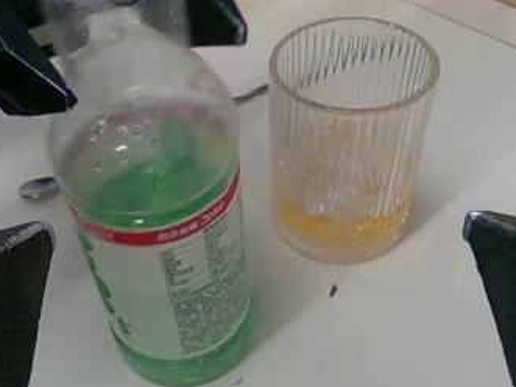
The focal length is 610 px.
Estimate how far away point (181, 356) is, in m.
0.240
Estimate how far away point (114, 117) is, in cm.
17.2
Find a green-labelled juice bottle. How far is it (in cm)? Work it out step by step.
Pixel: (145, 147)
Endpoints: (51, 130), (229, 97)
Size in pixels = √((229 - 51)² + (130 - 97)²) = 181 px
Actual size ≈ 5.4 cm
Depth = focal length × actual size / size in pixels = 610 × 5.4 / 181 = 18.2 cm
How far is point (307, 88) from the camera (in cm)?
28.8
